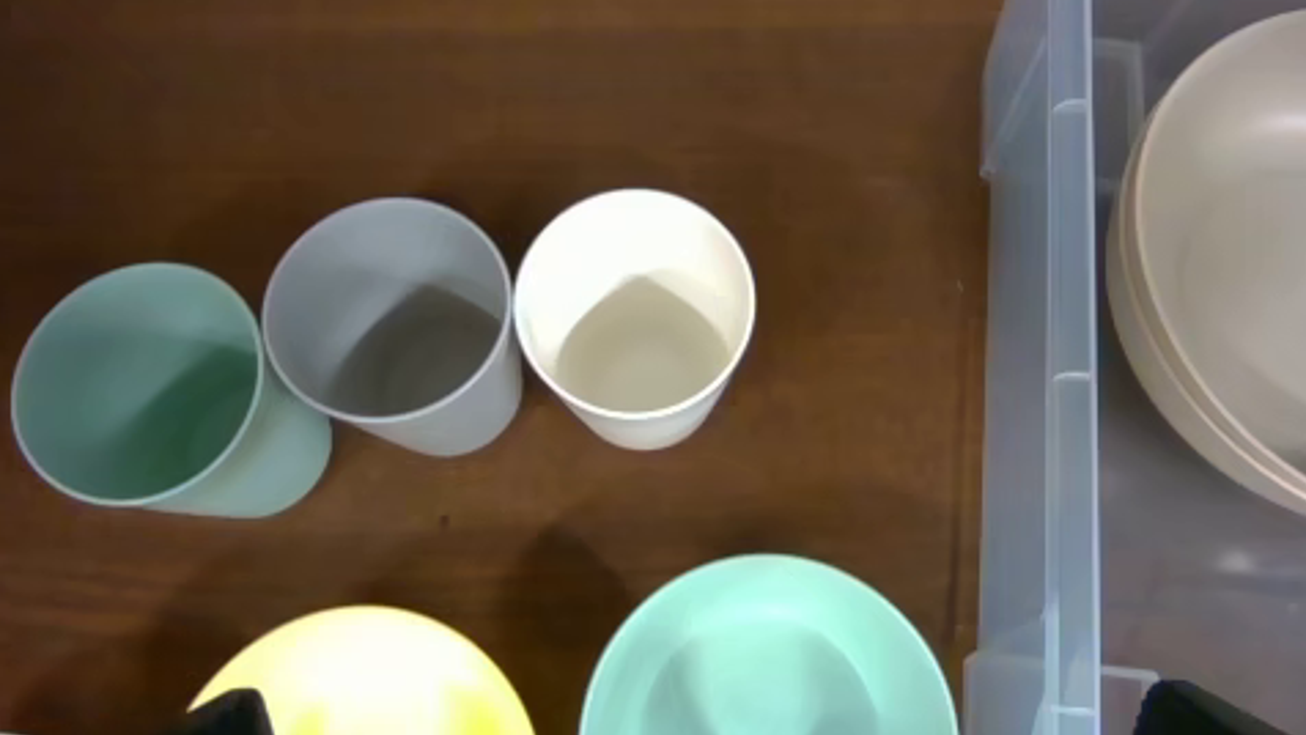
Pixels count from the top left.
Before I do anything, I need to know how wide the green cup located at (138, 393) is. Report lengths in cm.
Answer:
8 cm
how far the grey cup located at (399, 322) from the mint bowl located at (769, 730)
Report lengths in cm.
Answer:
21 cm
How distant is the white cup located at (632, 316) from the green cup located at (138, 393) (cm)?
Answer:
18 cm
distance camera the white cup located at (632, 316)
Report lengths in cm.
Answer:
36 cm
